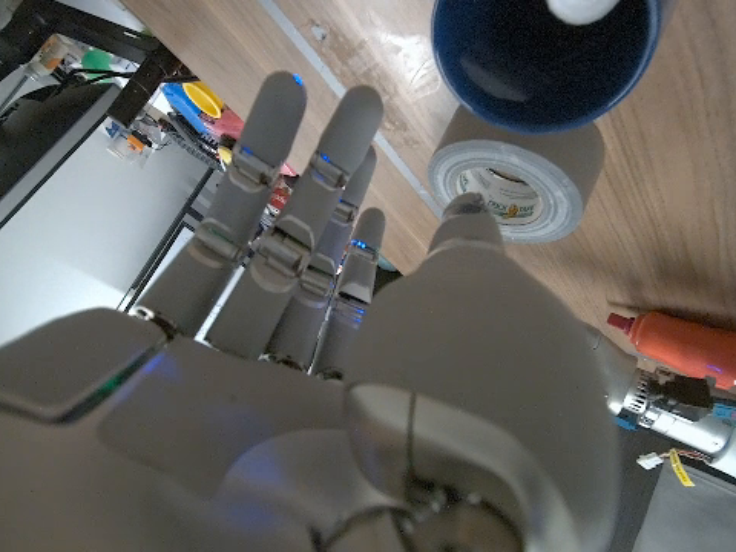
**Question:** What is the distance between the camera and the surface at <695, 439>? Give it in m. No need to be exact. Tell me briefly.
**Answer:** I'd estimate 0.33m.

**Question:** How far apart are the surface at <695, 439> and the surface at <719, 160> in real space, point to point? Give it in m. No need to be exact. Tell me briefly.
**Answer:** Roughly 0.23m.

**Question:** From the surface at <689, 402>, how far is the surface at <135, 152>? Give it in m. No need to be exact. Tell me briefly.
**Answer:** About 2.23m apart.

